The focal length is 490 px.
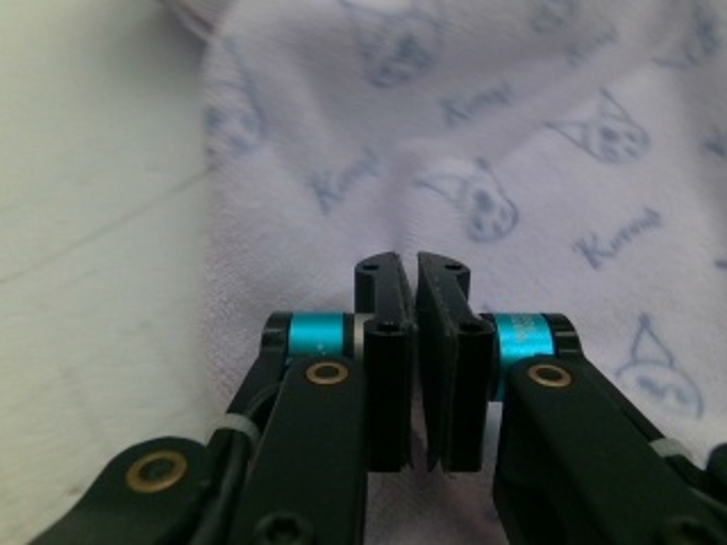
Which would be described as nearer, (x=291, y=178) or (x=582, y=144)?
(x=291, y=178)

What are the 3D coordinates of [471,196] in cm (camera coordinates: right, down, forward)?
(2.9, -2.0, 13.1)

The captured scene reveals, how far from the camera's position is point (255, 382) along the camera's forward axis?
7.4 centimetres

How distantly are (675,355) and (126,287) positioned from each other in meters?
0.128

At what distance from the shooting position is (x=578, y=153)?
0.496ft

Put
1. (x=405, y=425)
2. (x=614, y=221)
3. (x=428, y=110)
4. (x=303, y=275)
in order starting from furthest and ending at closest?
1. (x=428, y=110)
2. (x=614, y=221)
3. (x=303, y=275)
4. (x=405, y=425)

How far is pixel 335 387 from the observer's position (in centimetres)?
6.8

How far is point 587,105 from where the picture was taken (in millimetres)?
164

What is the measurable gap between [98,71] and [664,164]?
0.186 m

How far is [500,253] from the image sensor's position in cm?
12.0

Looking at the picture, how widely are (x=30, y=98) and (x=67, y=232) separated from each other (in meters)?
0.060

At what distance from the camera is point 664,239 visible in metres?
0.130

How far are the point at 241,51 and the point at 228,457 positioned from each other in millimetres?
104

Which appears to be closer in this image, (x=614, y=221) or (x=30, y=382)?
(x=30, y=382)

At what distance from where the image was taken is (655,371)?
0.101 m

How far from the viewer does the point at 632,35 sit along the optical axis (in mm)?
170

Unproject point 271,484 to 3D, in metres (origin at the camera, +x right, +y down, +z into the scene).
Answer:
(-0.010, 0.022, 0.051)
